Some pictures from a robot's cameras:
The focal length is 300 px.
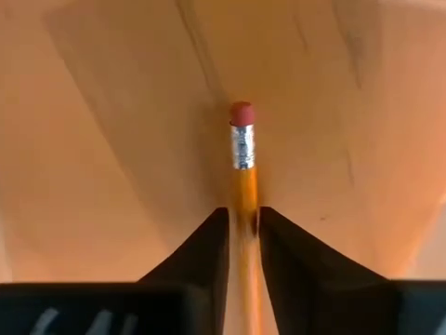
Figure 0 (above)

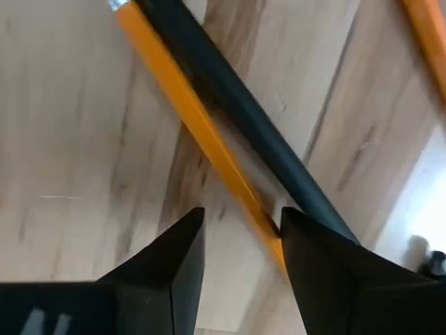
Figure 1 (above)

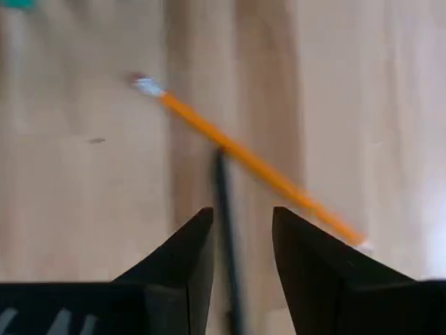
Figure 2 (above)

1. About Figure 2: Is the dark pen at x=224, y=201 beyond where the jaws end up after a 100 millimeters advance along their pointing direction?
no
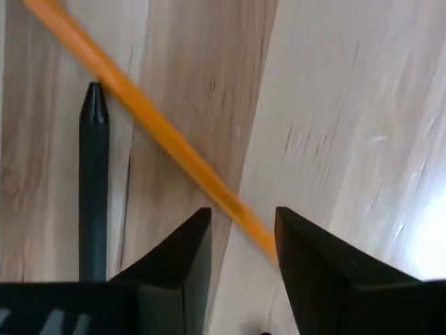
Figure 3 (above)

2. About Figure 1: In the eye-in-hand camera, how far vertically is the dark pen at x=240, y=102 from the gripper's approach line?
Moving 42 millimeters up aligns it.
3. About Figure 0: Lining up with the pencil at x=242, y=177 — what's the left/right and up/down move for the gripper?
Just 2 millimeters to the left and 17 millimeters up.
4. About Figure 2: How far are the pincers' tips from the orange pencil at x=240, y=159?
Around 83 millimeters to the orange pencil at x=240, y=159.
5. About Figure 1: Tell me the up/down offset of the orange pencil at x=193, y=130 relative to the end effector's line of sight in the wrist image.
33 millimeters up.
